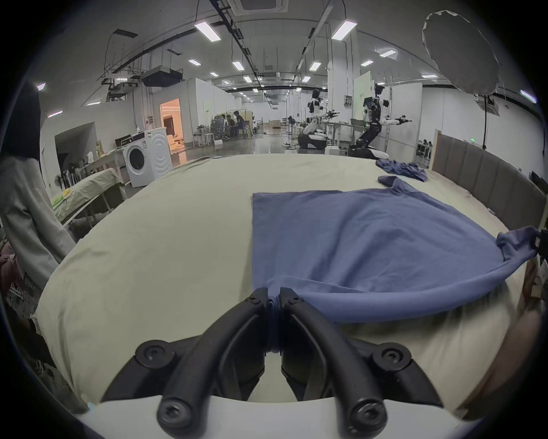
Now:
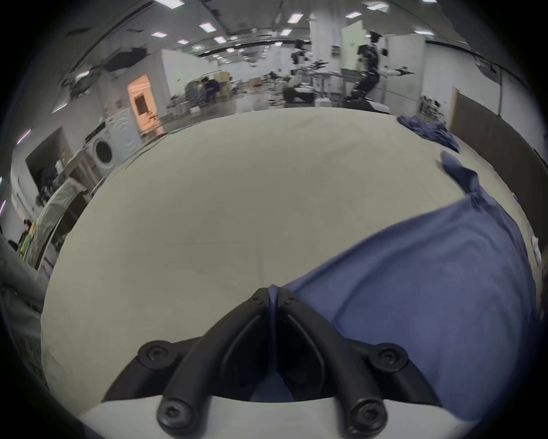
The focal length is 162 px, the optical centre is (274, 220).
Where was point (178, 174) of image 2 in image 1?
[234, 179]
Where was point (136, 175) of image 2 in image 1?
[199, 176]
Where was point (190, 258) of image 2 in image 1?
[250, 201]
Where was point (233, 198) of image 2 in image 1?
[267, 188]
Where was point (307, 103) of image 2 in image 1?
[319, 149]
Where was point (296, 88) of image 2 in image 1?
[310, 135]
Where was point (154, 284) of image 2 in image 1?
[232, 207]
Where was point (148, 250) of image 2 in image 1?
[226, 200]
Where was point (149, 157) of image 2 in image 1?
[204, 169]
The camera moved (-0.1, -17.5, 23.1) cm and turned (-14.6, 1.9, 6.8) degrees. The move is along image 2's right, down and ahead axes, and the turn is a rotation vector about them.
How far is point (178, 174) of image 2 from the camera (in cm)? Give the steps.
Match in image 1: (234, 179)
Lens distortion: too large to triangulate
Depth: about 26.8 cm
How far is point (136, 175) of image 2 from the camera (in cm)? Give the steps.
Match in image 1: (199, 176)
Lens distortion: too large to triangulate
Depth: about 31.4 cm
